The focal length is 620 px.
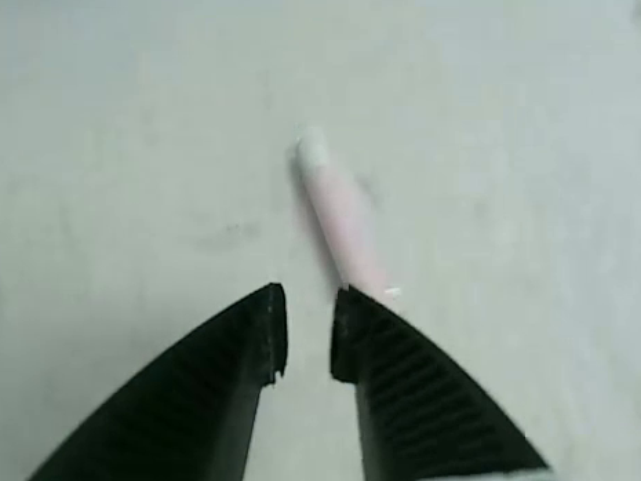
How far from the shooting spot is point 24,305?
0.913 feet

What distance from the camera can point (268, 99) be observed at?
0.327 metres

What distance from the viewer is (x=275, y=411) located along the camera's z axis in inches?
9.81

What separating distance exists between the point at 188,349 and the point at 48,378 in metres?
0.166

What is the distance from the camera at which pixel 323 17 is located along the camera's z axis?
35.3 centimetres

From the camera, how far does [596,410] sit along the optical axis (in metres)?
0.242

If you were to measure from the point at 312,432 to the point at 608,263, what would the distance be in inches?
5.84

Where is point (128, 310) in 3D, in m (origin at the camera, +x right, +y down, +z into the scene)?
(-0.083, 0.031, 0.273)

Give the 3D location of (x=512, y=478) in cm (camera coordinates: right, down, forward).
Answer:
(2.5, 3.2, 8.2)

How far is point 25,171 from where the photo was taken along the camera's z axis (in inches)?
12.33

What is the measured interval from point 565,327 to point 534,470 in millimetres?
190

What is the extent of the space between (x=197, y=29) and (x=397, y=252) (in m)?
0.177

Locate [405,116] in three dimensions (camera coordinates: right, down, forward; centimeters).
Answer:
(4.4, -6.4, 31.8)

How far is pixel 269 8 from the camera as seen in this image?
35.8cm

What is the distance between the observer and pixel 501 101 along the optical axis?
31.9cm

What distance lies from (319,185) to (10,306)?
0.147 m

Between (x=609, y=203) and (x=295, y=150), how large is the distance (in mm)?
152

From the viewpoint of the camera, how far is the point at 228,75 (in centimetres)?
33.6
